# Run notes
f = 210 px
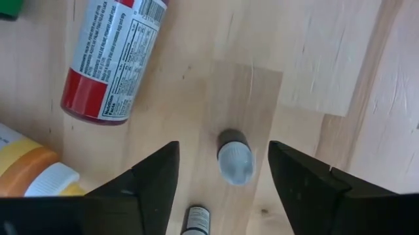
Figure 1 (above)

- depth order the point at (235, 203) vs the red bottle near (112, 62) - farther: The point at (235, 203).
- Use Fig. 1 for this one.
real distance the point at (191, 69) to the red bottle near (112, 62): 4.6 centimeters.
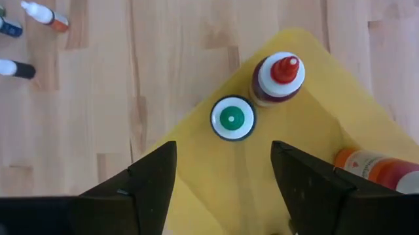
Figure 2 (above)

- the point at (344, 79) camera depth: 21.8 centimeters.
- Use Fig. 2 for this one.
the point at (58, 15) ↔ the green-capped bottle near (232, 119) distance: 25.1 centimeters.
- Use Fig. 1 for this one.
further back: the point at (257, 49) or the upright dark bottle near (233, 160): The point at (257, 49).
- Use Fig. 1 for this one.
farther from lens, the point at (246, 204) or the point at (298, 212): The point at (246, 204).
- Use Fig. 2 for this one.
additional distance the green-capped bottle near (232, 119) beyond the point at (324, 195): 6.6 centimeters.
